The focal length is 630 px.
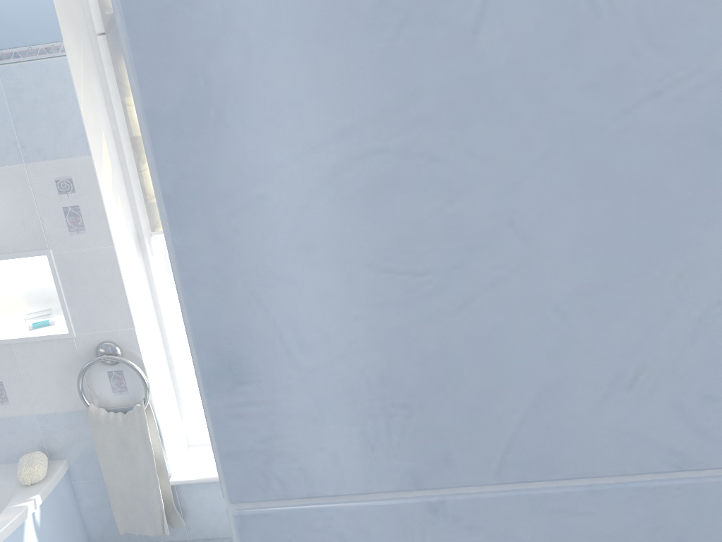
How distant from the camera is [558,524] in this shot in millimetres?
241

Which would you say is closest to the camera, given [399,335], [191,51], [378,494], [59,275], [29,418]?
[191,51]

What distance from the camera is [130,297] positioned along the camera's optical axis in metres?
2.40

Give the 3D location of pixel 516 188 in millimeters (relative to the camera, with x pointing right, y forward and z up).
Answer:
(50, 202, 27)

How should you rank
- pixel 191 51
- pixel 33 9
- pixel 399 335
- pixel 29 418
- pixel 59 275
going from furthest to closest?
1. pixel 29 418
2. pixel 59 275
3. pixel 33 9
4. pixel 399 335
5. pixel 191 51

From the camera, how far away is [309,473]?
0.79 ft

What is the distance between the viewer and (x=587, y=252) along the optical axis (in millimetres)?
208

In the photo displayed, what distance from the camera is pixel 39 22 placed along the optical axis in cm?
209

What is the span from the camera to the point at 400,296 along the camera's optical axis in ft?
0.71

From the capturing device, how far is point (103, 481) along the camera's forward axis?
2.64m

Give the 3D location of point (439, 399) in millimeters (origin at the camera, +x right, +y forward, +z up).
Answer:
(29, 227, -47)

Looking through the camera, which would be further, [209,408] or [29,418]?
[29,418]

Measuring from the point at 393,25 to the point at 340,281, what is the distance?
0.08 metres

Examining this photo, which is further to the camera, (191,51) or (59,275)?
(59,275)

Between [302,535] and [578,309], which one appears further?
[302,535]

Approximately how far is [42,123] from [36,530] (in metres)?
1.52

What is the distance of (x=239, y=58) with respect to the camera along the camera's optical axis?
0.19 metres

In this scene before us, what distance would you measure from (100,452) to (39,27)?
1.60m

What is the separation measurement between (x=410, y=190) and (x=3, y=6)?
2384 millimetres

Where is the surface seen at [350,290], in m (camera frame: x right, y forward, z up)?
(0.00, 0.22, -0.01)

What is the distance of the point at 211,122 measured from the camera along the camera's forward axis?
20 cm

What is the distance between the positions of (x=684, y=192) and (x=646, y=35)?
0.05 metres

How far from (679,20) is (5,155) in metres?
2.48
